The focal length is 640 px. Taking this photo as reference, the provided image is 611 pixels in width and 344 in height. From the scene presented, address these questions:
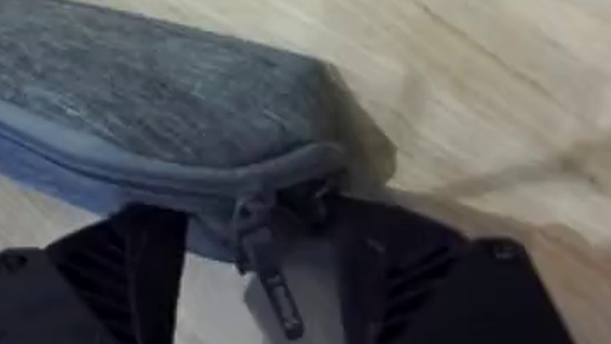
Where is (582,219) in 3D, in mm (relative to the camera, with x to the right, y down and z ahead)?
(86, 15, 206)

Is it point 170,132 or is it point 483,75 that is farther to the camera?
point 483,75

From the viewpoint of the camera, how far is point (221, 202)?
0.190 metres

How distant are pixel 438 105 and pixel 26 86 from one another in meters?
0.134

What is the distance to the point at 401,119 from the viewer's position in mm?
228

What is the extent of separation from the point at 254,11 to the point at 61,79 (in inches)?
3.64

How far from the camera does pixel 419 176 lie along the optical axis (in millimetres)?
226

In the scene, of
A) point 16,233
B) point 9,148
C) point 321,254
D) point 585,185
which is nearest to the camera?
point 9,148

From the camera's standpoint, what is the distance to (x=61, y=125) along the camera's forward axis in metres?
0.184

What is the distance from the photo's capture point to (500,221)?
21.5cm

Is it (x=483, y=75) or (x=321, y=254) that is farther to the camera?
(x=321, y=254)

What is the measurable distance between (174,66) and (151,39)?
0.064ft

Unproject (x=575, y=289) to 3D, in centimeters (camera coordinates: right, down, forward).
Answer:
(8.4, 3.7, 20.7)

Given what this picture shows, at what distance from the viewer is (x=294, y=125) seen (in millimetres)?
201

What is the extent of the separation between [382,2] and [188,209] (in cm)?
10.5

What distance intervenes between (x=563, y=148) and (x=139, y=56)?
138mm

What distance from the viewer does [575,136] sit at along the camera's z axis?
0.207 meters

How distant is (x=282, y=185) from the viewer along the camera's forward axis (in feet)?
0.643

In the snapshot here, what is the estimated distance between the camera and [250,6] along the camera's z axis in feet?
0.828

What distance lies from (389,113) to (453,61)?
2.8 cm

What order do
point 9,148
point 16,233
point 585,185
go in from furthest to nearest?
1. point 16,233
2. point 585,185
3. point 9,148

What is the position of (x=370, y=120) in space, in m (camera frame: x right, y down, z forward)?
(0.023, -0.019, 0.233)
